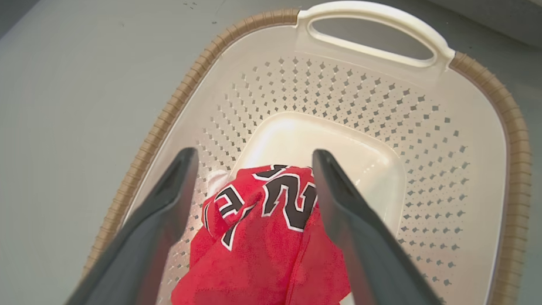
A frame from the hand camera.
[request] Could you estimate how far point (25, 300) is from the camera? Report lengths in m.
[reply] 0.332 m or so.
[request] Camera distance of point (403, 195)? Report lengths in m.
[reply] The depth is 0.326 m.
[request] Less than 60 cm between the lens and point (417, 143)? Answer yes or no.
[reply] Yes
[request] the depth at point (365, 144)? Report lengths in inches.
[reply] It's 13.6 in away.
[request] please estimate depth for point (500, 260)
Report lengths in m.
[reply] The depth is 0.186 m.
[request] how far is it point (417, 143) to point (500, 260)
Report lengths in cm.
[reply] About 13.5 cm.
